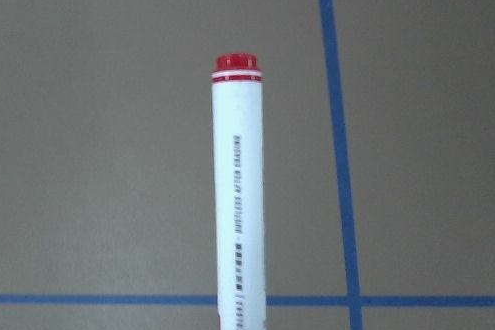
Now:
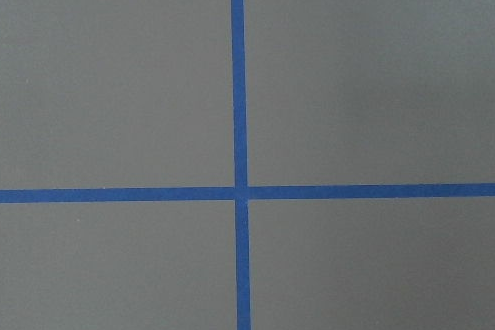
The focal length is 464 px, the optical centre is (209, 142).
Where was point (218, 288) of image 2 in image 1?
out of view
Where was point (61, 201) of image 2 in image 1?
out of view
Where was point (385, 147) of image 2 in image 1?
out of view
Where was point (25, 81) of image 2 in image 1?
out of view
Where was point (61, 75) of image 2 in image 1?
out of view
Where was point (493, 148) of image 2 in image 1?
out of view
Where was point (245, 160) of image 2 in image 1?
out of view
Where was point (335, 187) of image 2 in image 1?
out of view
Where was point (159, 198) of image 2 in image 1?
out of view
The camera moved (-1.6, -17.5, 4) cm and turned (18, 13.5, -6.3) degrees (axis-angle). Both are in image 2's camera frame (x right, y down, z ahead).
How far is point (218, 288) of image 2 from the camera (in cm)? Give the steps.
Same point in image 1: out of view, so can't triangulate
Depth ≈ 34.9 cm
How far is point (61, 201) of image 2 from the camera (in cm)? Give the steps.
Same point in image 1: out of view, so can't triangulate
Depth ≈ 35.5 cm
